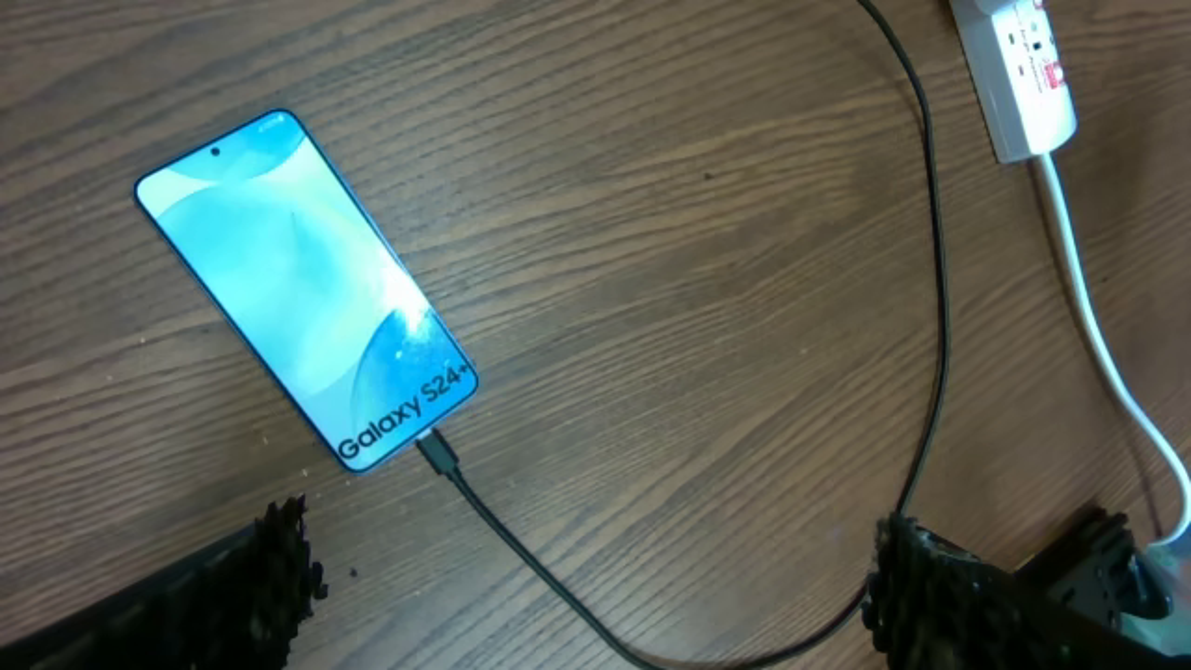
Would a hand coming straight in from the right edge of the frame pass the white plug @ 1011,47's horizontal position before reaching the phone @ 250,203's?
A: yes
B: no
A: yes
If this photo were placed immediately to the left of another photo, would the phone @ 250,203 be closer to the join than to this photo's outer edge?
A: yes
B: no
B: no
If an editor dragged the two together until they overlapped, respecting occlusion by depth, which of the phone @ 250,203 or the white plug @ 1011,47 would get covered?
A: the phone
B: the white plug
B: the white plug
